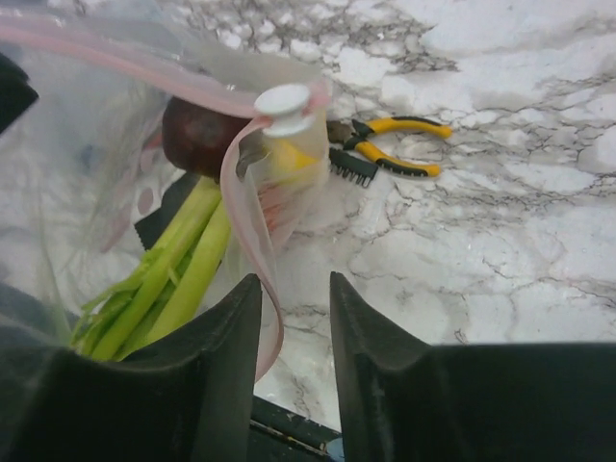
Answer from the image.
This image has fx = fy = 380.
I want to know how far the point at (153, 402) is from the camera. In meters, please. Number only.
0.048
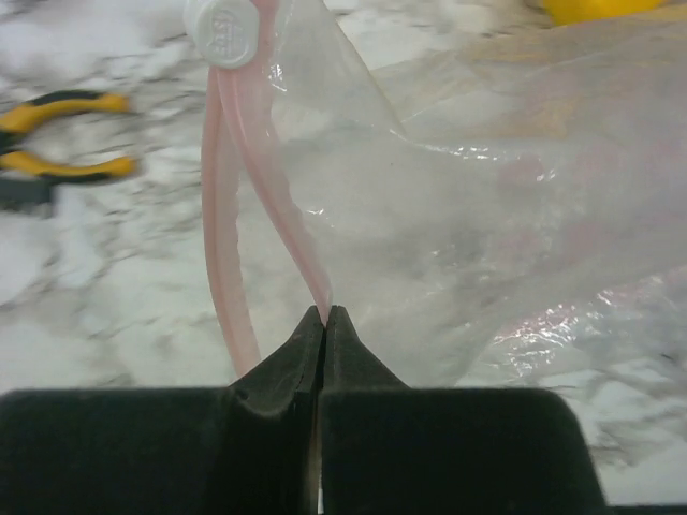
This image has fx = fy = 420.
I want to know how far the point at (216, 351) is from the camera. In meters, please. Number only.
0.300
